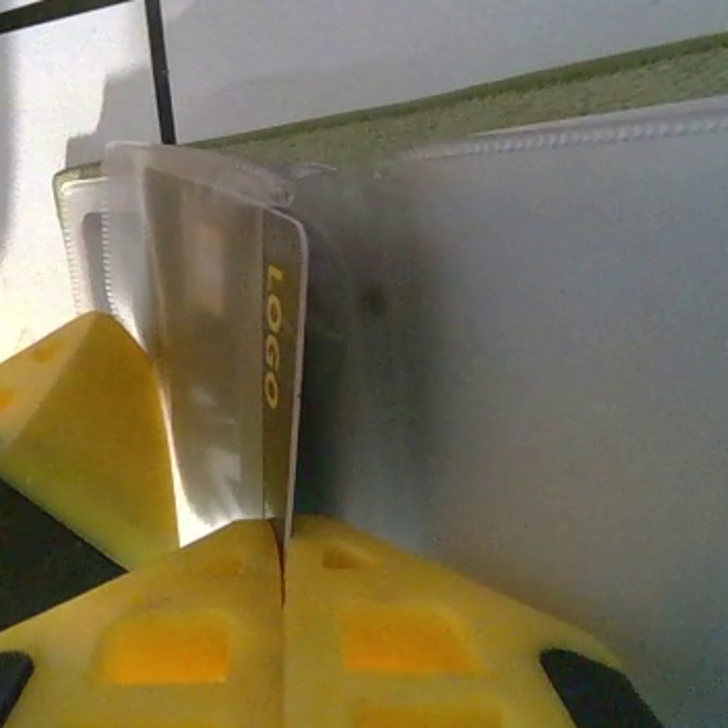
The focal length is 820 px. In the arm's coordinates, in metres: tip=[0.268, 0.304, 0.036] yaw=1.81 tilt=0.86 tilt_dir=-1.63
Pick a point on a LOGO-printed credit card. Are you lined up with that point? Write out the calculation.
LOGO-printed credit card: at (274, 360)
Spot straight below the gripper: (389, 506)
Error right in the picture ≈ -0.011 m
Error up in the picture ≈ 0.020 m
Picture right, in the arm's axes = (cos(yaw), sin(yaw)) = (cos(1.81), sin(1.81)) = (-0.237, 0.972)
Picture up, in the arm's axes = (-sin(yaw), cos(yaw)) = (-0.972, -0.237)
Move = error right × picture right + error up × picture up = -0.011 × (-0.237, 0.972) + 0.020 × (-0.972, -0.237) = (-0.017, -0.015) m
Goal = tip + move = (0.268, 0.304) + (-0.017, -0.015) = (0.251, 0.289) m
Length of the move = √((-0.017)² + (-0.015)²) = 0.023 m
Lined up (within 0.02 m)? 0.023 ≥ 0.02, so no
